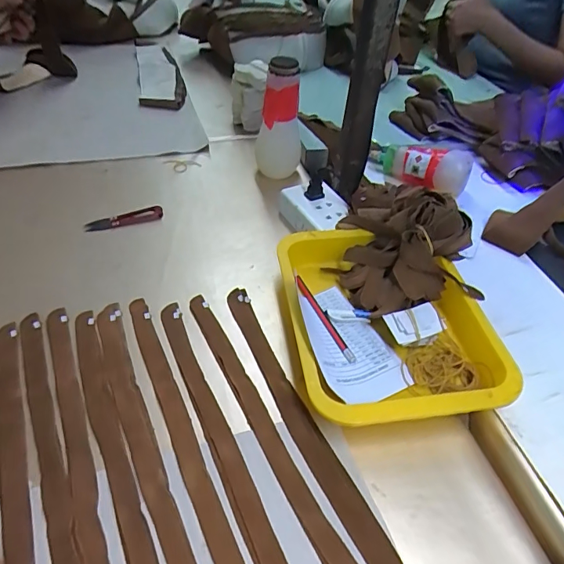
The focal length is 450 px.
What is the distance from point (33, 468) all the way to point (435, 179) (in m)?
0.623

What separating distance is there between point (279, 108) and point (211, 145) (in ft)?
0.483

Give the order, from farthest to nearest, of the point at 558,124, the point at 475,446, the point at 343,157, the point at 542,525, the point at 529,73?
1. the point at 529,73
2. the point at 558,124
3. the point at 343,157
4. the point at 475,446
5. the point at 542,525

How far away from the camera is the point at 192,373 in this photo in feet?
1.437

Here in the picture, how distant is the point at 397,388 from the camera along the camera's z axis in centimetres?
43.5

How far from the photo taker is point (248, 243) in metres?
0.584

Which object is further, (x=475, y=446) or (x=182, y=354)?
(x=182, y=354)

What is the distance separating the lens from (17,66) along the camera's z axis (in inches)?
36.72

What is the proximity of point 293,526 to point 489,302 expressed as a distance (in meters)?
0.348

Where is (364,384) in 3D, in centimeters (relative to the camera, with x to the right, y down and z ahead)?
(8.0, 9.9, 43.5)

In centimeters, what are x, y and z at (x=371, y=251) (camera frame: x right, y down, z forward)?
(10.3, -3.6, 51.3)

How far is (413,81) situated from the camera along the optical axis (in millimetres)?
823

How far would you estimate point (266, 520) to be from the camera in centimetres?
34.2

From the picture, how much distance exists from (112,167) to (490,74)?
2.944 feet

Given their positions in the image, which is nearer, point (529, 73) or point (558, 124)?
point (558, 124)

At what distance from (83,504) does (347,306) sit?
312mm

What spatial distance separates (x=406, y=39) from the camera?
102.2 centimetres

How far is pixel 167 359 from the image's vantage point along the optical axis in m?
0.449

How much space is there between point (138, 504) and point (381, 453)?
20.6 cm

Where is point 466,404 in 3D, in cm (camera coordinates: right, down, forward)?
(15.9, 10.6, 38.6)

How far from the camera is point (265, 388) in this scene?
1.407 ft

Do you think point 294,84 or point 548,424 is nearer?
point 548,424

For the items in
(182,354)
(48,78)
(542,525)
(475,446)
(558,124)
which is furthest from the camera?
(48,78)
